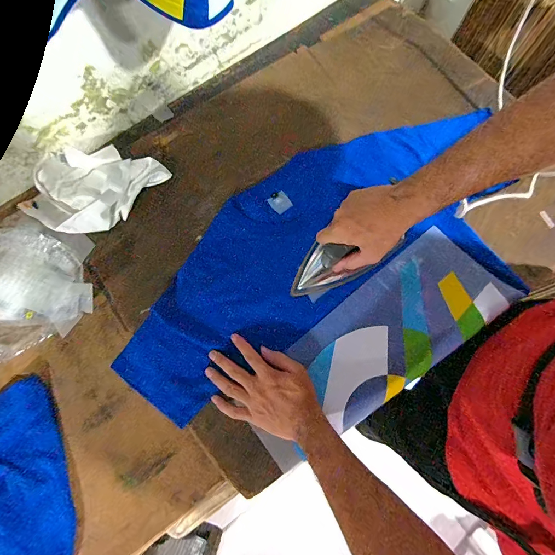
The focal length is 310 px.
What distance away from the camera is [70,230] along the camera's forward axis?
52.9 centimetres

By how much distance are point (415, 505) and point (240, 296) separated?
50.11 inches

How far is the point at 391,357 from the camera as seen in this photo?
0.485 meters

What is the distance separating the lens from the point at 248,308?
50.7 centimetres

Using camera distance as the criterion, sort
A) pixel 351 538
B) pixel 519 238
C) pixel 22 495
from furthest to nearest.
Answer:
1. pixel 519 238
2. pixel 22 495
3. pixel 351 538

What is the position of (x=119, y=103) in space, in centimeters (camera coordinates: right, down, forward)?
(-27.6, -30.4, 54.2)

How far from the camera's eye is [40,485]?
0.446 metres

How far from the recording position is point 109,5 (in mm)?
422

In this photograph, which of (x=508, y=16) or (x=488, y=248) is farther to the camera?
(x=508, y=16)

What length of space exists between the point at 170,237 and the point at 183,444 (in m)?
0.331

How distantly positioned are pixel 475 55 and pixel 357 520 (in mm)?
915

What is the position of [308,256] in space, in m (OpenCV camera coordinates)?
(0.052, -0.034, 0.509)

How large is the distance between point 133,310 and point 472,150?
50.5 centimetres

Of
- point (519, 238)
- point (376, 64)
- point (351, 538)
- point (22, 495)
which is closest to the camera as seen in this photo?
point (351, 538)

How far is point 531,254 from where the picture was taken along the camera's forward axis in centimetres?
51.9

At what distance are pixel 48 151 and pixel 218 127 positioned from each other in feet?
0.961

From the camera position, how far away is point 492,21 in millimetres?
644

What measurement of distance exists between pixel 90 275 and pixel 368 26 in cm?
70.8

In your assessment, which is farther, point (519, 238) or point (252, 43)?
point (252, 43)

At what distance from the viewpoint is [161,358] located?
1.589ft

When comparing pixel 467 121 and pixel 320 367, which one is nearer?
pixel 320 367

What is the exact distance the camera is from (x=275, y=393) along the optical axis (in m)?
0.435

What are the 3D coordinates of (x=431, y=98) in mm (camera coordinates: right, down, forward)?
(290, -338, 585)
